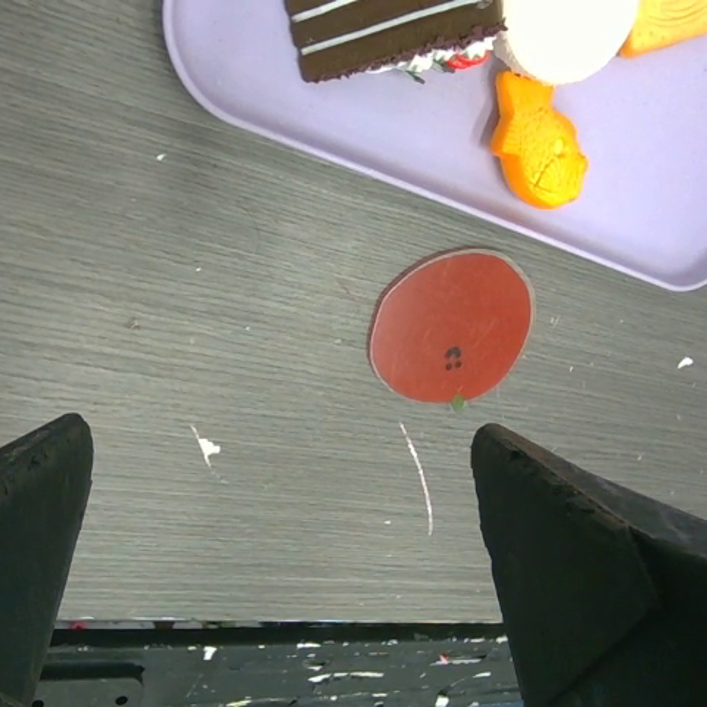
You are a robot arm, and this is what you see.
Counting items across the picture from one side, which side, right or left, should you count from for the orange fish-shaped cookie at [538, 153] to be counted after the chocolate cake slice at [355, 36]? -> Left.
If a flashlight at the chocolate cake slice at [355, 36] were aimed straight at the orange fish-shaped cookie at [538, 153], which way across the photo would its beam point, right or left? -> Right.
